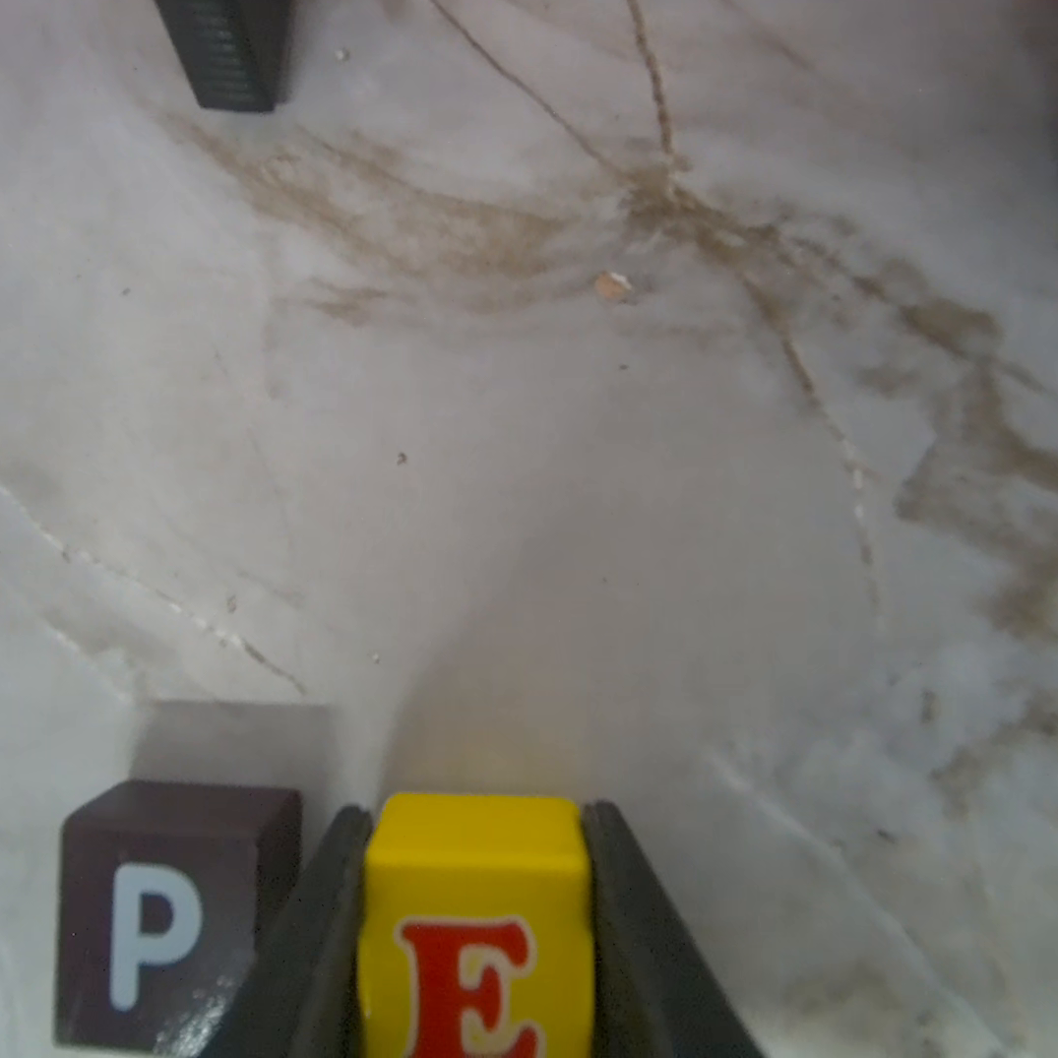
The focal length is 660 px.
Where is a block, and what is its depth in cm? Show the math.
Location: (475, 962)
Edge pixels: (362, 926), (591, 926)
Apparent size = 591 - 362 = 229 px
Actual size ~ 2.7 cm
Depth = focal length * actual size / apparent size = 660 * 2.7 / 229 = 7.8 cm
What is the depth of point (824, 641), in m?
0.097
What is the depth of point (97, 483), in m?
0.112
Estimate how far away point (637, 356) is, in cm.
10.3
